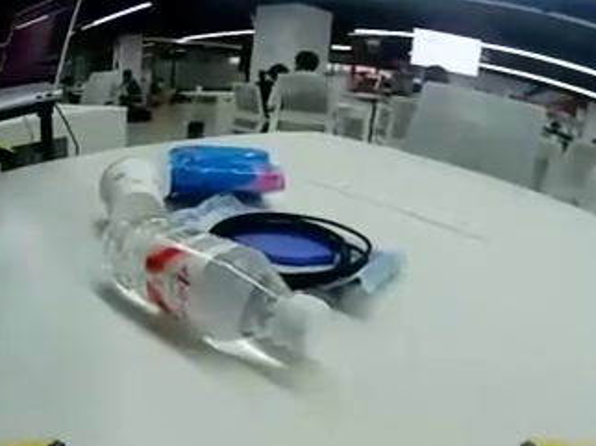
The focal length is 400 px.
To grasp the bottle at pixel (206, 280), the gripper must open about 5.9 cm.
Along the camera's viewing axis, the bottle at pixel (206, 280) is 22.2 cm out.
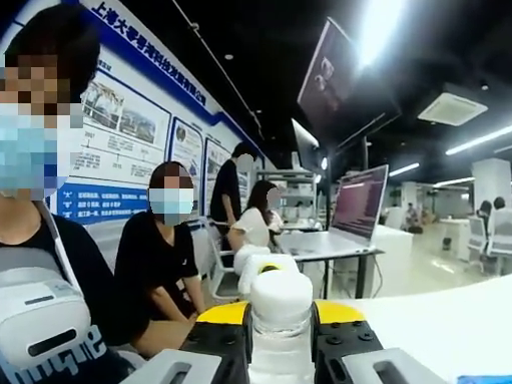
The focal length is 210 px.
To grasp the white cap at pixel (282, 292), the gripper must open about 3.3 cm.
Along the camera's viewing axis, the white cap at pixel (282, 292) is 10.7 cm out.
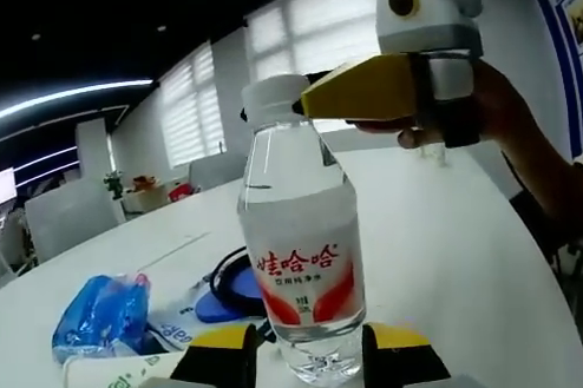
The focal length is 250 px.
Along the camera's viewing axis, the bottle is 9.6 cm out.
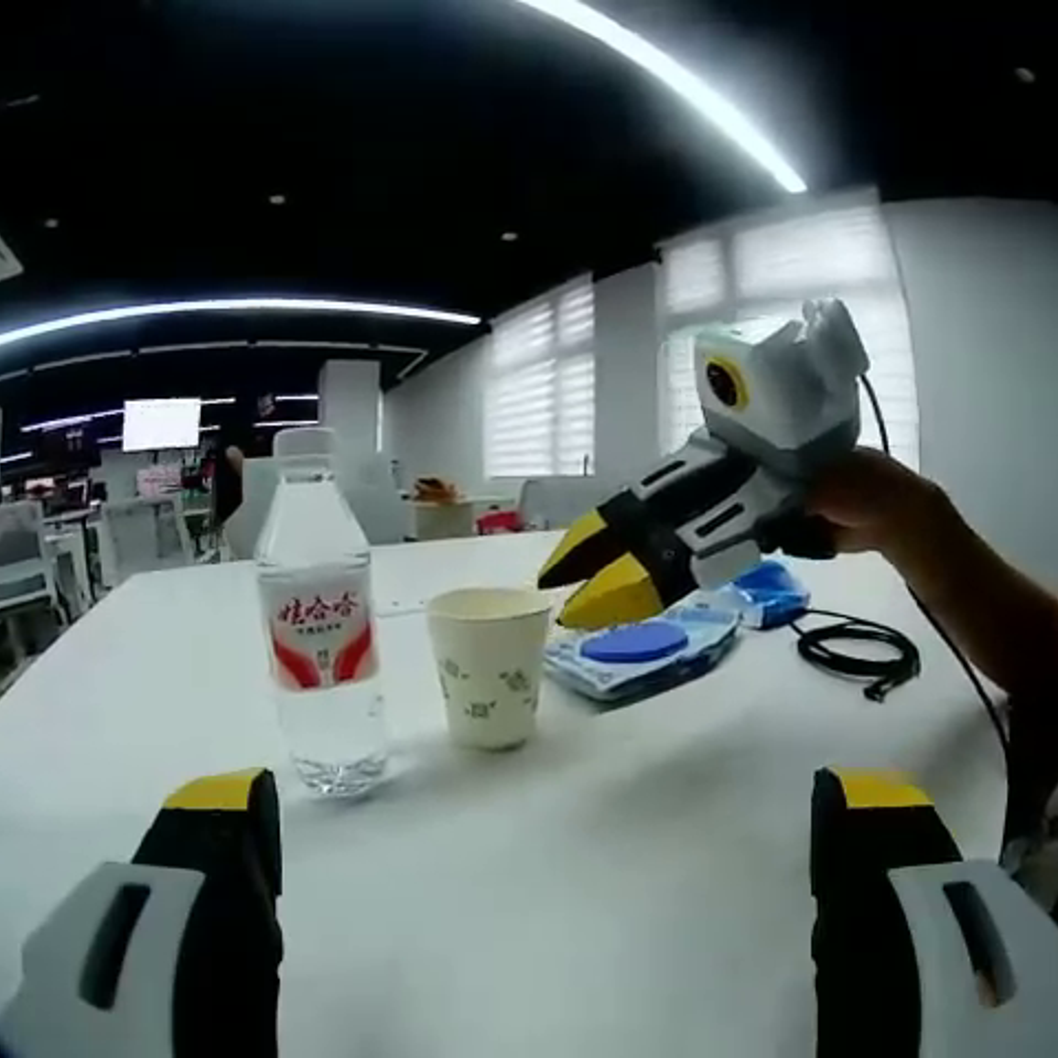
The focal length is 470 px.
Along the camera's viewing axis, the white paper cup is 22.9 cm out.
